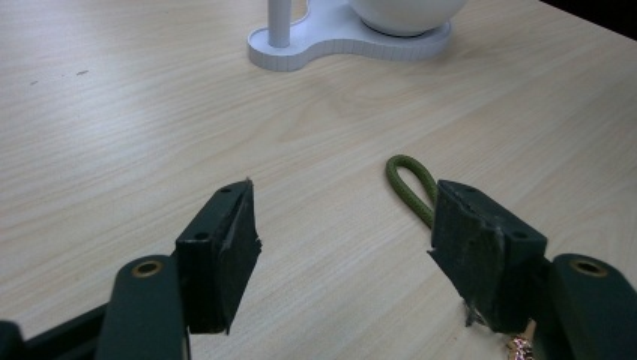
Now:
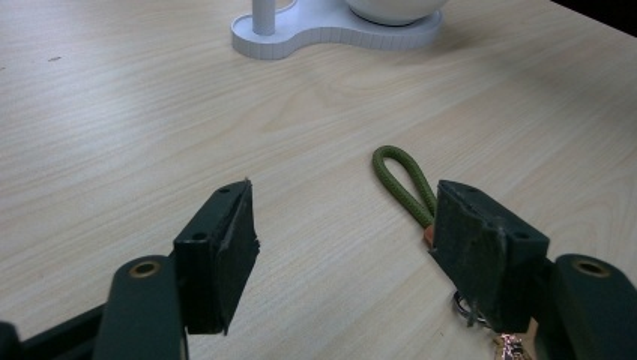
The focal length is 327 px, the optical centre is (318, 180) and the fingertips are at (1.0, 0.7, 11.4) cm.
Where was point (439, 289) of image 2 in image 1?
[452, 295]
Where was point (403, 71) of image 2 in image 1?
[414, 81]
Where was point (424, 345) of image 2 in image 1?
[438, 349]
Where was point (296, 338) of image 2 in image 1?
[316, 340]
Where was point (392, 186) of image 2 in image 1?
[405, 195]
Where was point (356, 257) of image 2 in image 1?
[372, 263]
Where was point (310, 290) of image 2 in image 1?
[328, 294]
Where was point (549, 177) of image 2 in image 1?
[559, 185]
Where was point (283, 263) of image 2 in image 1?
[302, 268]
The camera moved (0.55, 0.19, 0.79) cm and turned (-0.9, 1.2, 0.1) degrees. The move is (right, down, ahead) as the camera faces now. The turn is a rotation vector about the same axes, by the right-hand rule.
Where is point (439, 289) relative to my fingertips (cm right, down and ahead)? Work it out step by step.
In image 1: (452, 295)
Lens distortion: small
Corrected for the turn = (452, 295) rotated by (0.9, -1.2, -0.1) degrees = (444, 288)
Parallax in x = 444 - 439 = 5 px, too small to triangulate
Estimated depth: about 16.7 cm
Right of the camera = (x - centre x) * depth / focal length = (439 - 318) * 16.7 / 327 = 6.2 cm
Down from the camera = (y - centre y) * depth / focal length = (289 - 180) * 16.7 / 327 = 5.6 cm
From the fingertips = (right, down, depth) - fingertips = (6.2, 5.6, 16.7) - (1.0, 0.7, 11.4) = (5.2, 4.9, 5.3) cm
Between the fingers? no
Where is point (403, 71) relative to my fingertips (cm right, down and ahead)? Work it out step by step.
In image 1: (414, 81)
Lens distortion: small
Corrected for the turn = (414, 81) rotated by (0.9, -1.2, -0.1) degrees = (407, 76)
Parallax in y = 76 - 71 = 5 px, too small to triangulate
Estimated depth: about 30.0 cm
Right of the camera = (x - centre x) * depth / focal length = (403 - 318) * 30.0 / 327 = 7.8 cm
Down from the camera = (y - centre y) * depth / focal length = (71 - 180) * 30.0 / 327 = -10.0 cm
From the fingertips = (right, down, depth) - fingertips = (7.8, -10.0, 30.0) - (1.0, 0.7, 11.4) = (6.8, -10.7, 18.6) cm
Between the fingers? no
